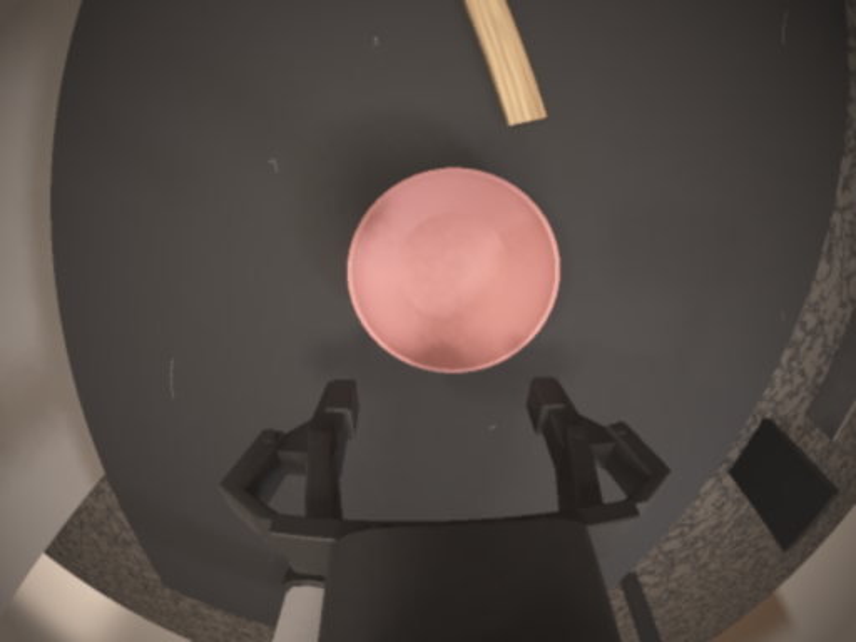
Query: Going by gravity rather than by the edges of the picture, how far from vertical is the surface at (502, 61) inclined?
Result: About 90°.
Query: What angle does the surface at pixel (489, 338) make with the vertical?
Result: About 48°.
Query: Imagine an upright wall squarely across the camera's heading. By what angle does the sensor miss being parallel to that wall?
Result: About 68°.
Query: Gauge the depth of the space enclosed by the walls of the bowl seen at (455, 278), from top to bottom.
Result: About 0.02 m.
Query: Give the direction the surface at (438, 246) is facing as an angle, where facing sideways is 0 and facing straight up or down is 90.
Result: About 90°.
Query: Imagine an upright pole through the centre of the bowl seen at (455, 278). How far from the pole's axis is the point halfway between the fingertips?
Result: About 0.03 m.
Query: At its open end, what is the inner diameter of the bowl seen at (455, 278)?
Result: About 0.09 m.
